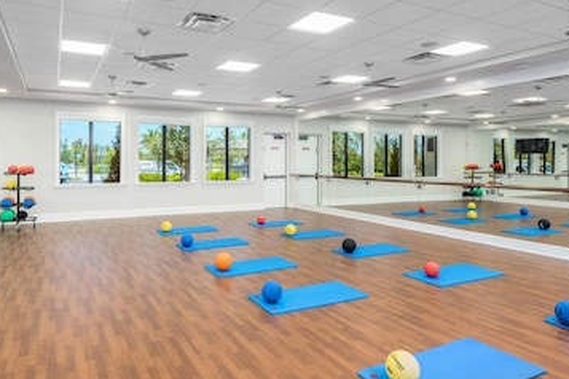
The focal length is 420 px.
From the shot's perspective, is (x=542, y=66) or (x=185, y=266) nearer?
(x=185, y=266)

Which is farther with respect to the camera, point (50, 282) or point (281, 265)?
point (281, 265)

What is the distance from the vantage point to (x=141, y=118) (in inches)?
420

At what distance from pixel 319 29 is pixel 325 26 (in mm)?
127

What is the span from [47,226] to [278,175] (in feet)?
21.1

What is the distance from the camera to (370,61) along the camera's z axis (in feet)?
22.4

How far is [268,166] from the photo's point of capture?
1258cm

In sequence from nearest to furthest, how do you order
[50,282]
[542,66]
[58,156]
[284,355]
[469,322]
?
[284,355] < [469,322] < [50,282] < [542,66] < [58,156]

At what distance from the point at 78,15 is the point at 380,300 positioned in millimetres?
4518

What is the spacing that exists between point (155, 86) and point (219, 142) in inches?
146

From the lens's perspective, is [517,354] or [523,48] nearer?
[517,354]

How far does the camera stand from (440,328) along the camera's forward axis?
367 centimetres

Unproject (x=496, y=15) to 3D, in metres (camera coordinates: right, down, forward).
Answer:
(2.41, -2.03, 4.80)

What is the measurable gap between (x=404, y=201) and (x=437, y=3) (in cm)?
926

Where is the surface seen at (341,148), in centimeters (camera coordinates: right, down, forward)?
(179, -137, 1353)

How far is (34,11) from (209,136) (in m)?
7.58

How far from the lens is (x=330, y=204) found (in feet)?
38.8

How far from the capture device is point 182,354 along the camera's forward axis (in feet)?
10.0

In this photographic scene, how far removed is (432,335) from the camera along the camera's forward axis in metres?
3.54

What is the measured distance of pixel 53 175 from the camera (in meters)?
9.72

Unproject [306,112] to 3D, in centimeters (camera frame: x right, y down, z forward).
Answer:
(62, -237, 1243)

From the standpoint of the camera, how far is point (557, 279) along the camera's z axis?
5.23 meters

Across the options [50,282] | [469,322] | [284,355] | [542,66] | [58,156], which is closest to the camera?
[284,355]
